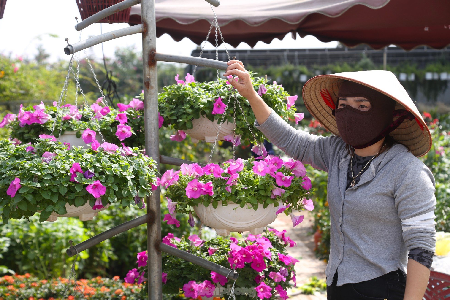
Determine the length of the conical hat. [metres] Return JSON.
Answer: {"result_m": 0.43}
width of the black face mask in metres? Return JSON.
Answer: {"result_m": 0.19}
